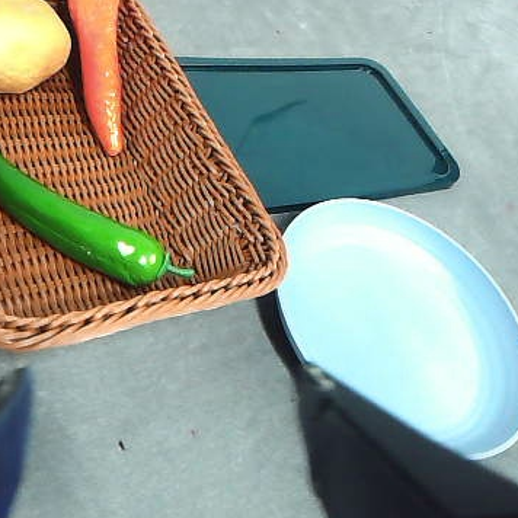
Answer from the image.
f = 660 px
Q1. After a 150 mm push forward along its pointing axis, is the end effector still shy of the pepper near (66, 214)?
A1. yes

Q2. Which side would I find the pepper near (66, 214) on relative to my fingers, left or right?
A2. left

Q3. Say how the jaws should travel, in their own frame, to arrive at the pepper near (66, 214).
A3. left 57 mm, down 38 mm, forward 241 mm

